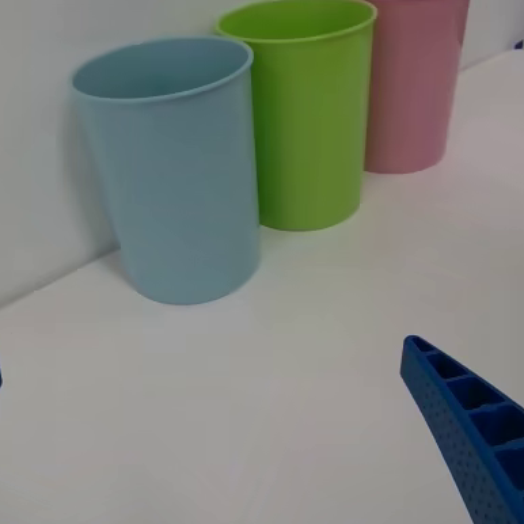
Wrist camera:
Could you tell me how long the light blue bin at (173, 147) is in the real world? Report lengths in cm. That's around 26.3 centimeters.
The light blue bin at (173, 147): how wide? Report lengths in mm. It measures about 145 millimeters.
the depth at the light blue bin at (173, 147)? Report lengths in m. 0.439 meters.
